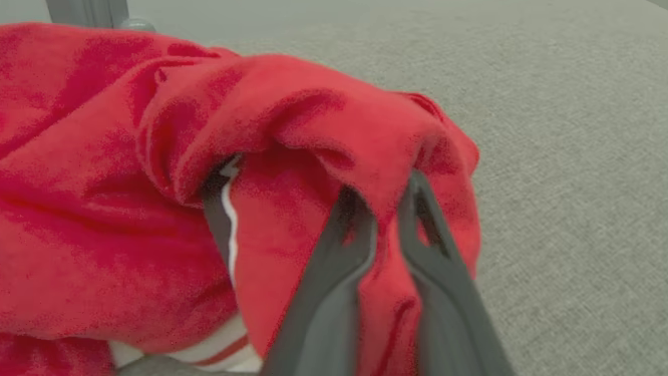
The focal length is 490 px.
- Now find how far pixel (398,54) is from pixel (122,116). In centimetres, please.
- roughly 21.5 cm
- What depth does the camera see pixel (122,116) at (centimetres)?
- Roughly 13.5 cm from the viewpoint.
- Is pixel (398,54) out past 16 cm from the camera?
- Yep
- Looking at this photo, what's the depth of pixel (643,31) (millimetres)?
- Depth: 402 mm.
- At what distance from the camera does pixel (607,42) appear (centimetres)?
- Maybe 36.8 cm.
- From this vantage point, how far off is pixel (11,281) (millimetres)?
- 119 mm from the camera.
